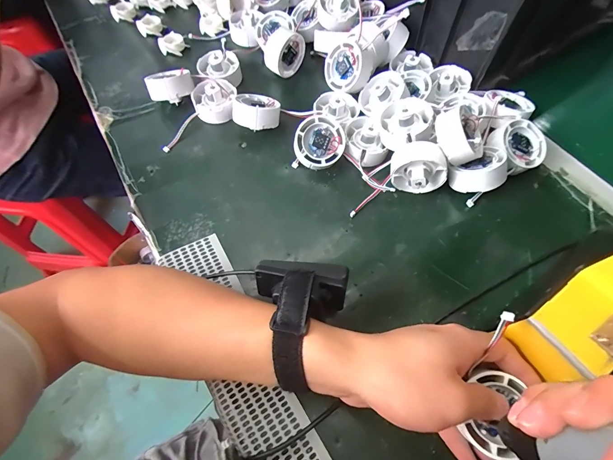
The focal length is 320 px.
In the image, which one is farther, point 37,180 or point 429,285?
point 37,180

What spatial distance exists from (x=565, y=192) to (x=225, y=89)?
1.337 feet

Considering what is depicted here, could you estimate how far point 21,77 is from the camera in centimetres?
64.6

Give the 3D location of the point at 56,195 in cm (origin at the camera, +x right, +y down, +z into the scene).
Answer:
(-56.7, -7.8, 72.8)

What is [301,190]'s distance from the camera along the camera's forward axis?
35.6cm

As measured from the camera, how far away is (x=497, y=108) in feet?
1.161

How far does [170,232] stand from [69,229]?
0.740 metres

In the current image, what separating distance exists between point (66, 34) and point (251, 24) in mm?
297

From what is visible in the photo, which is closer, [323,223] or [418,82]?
[323,223]

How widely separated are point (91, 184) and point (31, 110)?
183mm

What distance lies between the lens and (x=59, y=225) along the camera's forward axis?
84.4 centimetres

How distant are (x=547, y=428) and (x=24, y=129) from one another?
0.853 metres

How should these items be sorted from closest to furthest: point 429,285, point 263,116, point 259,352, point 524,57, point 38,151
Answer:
point 259,352
point 429,285
point 263,116
point 524,57
point 38,151

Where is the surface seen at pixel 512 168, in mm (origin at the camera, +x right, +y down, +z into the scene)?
(215, -64, 334)

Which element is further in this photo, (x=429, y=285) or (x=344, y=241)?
(x=344, y=241)

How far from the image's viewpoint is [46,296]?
239 millimetres

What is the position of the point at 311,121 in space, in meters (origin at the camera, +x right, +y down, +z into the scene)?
(0.005, -0.117, 0.346)

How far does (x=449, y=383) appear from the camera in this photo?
0.619ft

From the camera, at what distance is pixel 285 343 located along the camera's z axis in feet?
0.687

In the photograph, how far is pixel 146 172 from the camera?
14.33 inches

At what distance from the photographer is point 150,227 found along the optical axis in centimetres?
33.2

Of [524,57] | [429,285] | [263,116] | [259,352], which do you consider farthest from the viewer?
[524,57]
